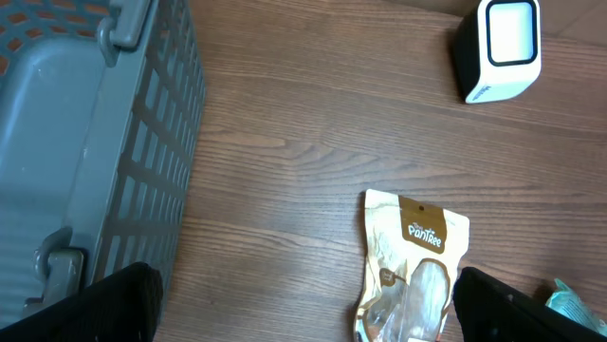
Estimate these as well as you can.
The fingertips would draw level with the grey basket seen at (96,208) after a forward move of 5.2 cm.
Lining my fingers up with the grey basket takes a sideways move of 9.8 cm left.
